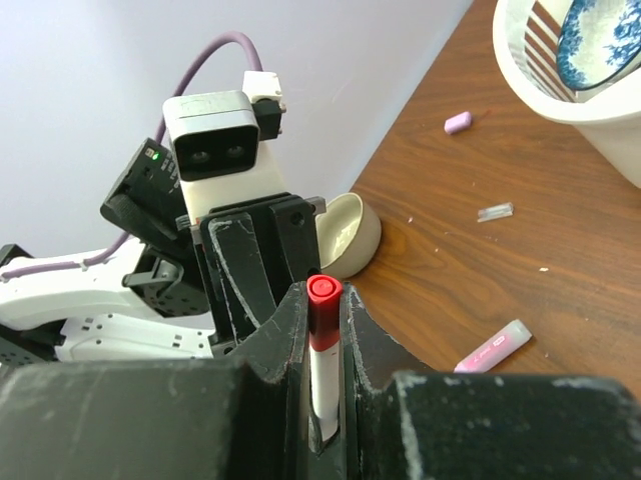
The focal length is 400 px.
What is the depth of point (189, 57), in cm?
64.7
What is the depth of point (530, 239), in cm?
42.4
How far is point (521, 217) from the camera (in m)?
0.447
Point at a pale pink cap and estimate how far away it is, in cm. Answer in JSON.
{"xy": [459, 123], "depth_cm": 59.1}
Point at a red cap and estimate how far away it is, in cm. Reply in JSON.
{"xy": [324, 306], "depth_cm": 13.1}
